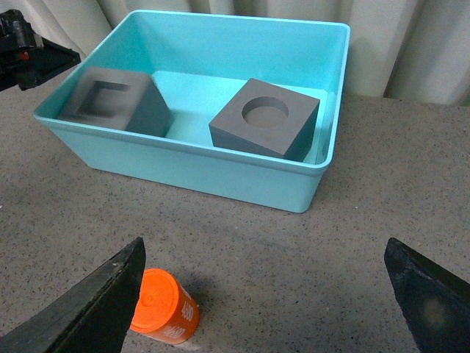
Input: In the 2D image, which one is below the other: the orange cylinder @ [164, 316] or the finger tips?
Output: the orange cylinder @ [164, 316]
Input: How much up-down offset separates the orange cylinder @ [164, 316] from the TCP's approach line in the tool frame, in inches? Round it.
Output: 5 down
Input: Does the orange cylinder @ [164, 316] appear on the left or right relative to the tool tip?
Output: left
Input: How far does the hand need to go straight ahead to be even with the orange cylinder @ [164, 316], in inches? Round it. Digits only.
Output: 2
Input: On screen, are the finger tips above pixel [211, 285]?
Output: yes
